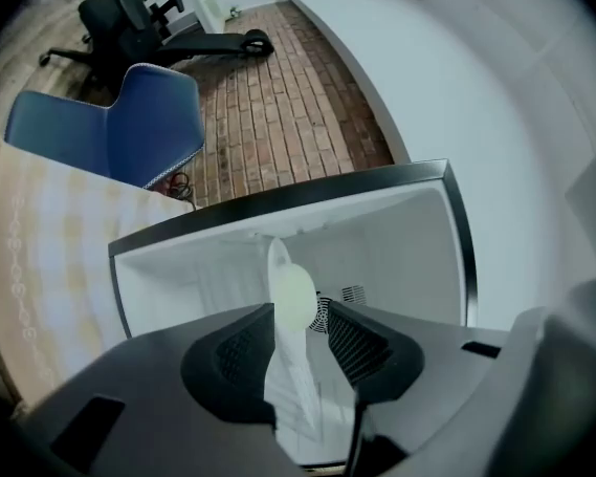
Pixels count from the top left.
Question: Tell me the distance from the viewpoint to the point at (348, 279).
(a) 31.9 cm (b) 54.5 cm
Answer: (a) 31.9 cm

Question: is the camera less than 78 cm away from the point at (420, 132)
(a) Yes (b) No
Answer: (a) Yes

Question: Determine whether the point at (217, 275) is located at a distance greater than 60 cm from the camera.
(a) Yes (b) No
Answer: (b) No

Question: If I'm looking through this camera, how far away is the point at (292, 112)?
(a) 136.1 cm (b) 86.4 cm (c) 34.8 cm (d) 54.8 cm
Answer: (d) 54.8 cm

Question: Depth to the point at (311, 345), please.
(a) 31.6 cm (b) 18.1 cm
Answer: (a) 31.6 cm

